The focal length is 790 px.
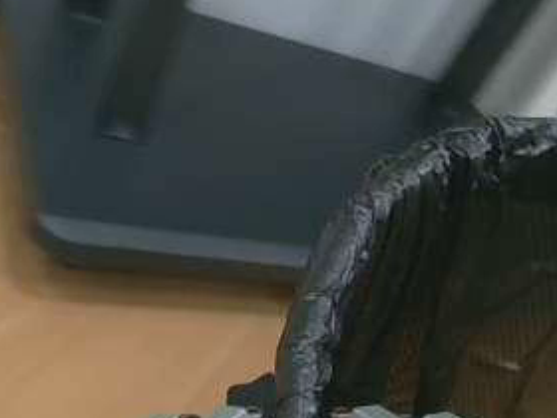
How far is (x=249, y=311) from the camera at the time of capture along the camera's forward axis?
707 mm

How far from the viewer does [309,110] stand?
896 mm

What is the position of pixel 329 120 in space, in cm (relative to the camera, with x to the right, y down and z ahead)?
(5.7, -10.0, 90.0)

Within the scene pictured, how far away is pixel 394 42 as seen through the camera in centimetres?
113.5

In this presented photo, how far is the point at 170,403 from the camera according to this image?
58.6 centimetres

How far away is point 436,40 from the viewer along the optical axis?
1.138m

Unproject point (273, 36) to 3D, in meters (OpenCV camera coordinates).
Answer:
(-0.007, -0.217, 0.997)

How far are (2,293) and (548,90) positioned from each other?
796mm

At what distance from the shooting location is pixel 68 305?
2.013 feet

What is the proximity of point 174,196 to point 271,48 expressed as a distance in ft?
1.247

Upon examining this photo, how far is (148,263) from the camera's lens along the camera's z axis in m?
0.601

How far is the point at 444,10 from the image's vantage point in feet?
3.661

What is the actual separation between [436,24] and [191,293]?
62.7 cm

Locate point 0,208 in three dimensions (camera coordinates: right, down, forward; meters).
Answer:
(-0.237, 0.000, 0.660)

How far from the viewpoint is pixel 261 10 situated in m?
1.025
